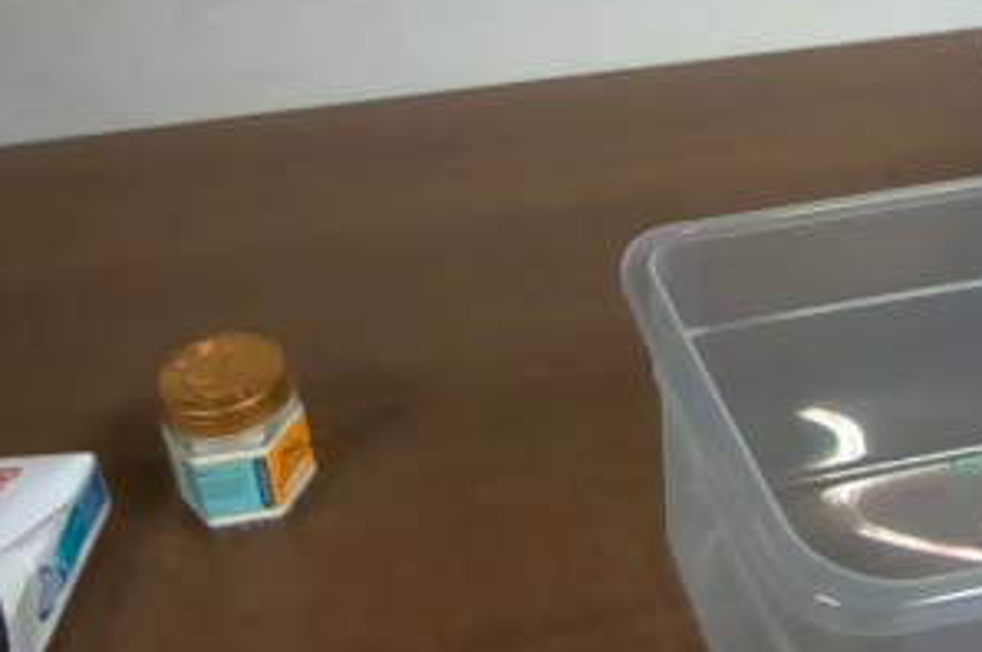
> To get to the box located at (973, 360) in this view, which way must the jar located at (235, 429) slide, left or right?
right
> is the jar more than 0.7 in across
yep
